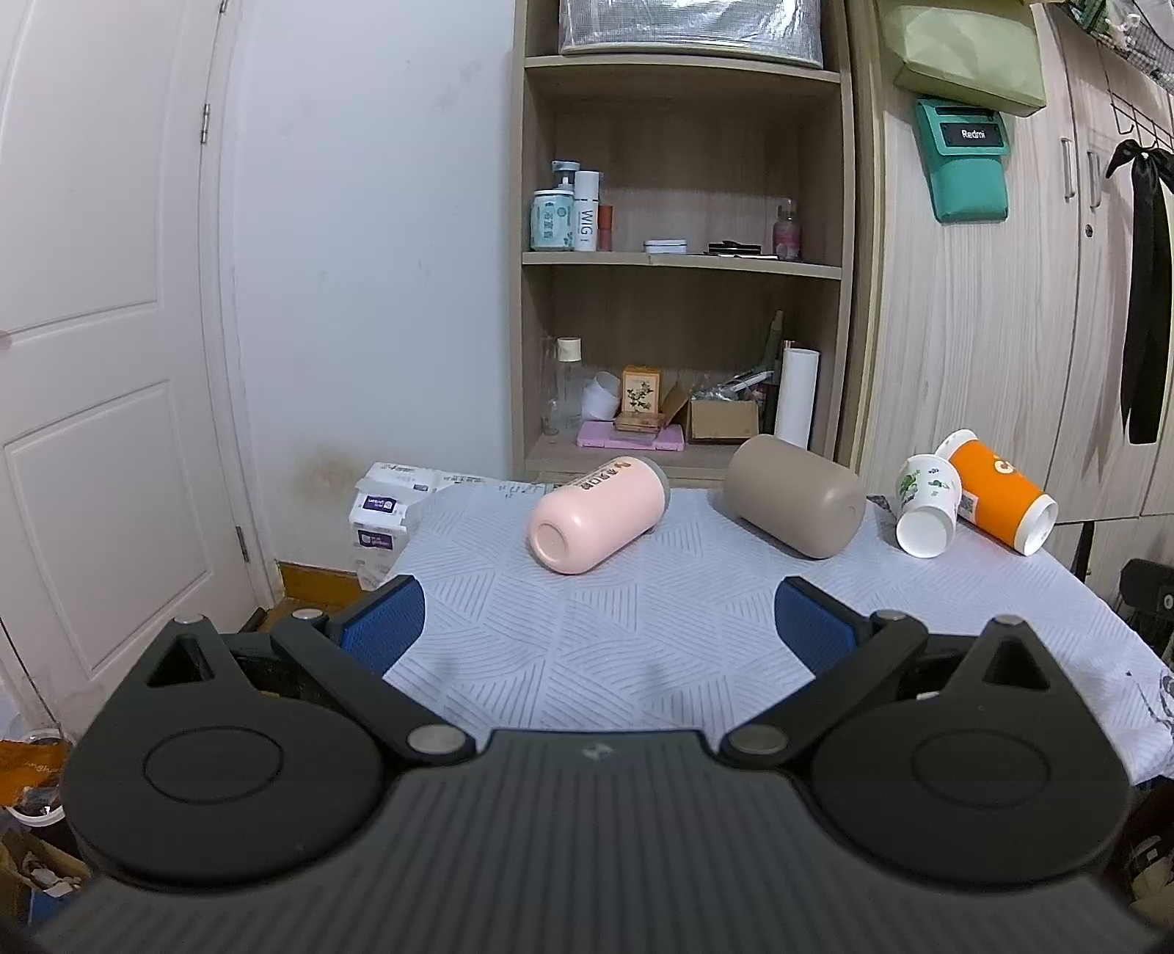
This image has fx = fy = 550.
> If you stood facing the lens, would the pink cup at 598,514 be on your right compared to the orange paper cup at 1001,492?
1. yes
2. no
1. yes
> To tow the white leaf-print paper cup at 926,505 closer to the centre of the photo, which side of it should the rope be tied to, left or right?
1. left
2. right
1. left
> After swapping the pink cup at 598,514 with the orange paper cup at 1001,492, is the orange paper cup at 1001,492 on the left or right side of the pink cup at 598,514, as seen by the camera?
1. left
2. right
1. left
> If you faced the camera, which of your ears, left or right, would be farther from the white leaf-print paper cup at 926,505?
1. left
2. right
2. right
